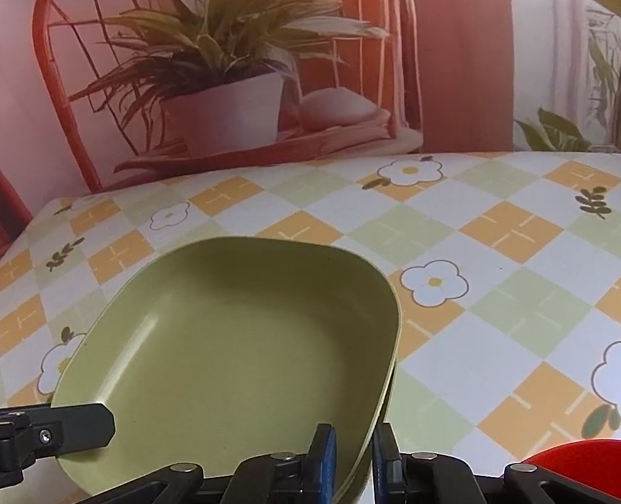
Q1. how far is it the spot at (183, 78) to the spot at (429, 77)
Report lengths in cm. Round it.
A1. about 28 centimetres

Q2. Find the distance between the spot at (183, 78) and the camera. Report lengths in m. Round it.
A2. about 0.49 metres

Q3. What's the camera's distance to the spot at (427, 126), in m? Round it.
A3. about 0.53 metres

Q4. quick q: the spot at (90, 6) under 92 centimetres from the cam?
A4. yes

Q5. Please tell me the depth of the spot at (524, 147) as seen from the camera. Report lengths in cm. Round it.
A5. about 54 centimetres

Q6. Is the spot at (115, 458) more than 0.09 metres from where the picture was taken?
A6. yes

